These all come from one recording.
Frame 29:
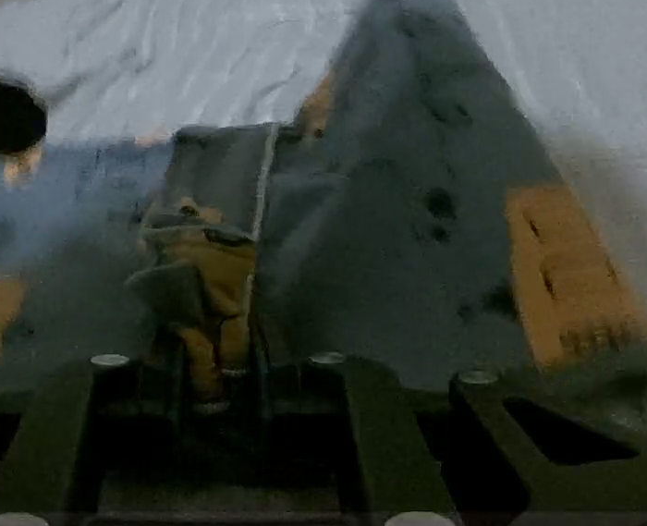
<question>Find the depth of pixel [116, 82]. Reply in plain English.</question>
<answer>39.1 cm from the camera.</answer>
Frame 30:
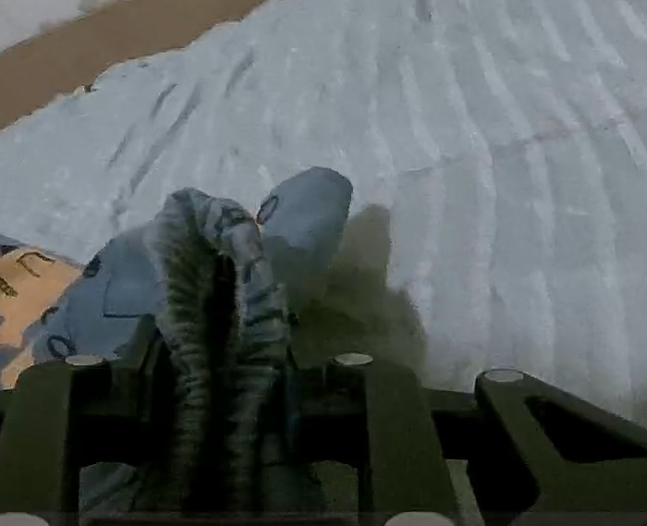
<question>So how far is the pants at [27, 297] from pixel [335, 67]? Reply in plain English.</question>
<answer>Approximately 21.2 cm.</answer>
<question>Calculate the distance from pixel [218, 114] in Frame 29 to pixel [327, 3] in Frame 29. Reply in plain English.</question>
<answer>I'd say 14.7 cm.</answer>
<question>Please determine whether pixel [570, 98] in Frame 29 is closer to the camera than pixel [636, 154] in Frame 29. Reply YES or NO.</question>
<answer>NO</answer>
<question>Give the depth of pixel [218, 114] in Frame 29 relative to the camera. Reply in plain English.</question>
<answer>Approximately 31.7 cm.</answer>
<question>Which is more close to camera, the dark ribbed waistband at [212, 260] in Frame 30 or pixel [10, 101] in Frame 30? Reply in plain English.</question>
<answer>The dark ribbed waistband at [212, 260] in Frame 30 is closer.</answer>
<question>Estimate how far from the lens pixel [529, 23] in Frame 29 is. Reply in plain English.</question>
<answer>34.1 cm or so.</answer>
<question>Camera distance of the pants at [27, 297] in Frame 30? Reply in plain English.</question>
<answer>Depth: 22.6 cm.</answer>
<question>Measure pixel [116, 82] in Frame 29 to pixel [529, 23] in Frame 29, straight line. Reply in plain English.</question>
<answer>roughly 24.1 cm</answer>
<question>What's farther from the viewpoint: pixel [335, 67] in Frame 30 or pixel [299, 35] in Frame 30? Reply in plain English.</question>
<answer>Pixel [299, 35] in Frame 30 is the more distant one.</answer>
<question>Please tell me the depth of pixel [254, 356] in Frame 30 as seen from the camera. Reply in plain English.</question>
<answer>It's about 12.6 cm away.</answer>
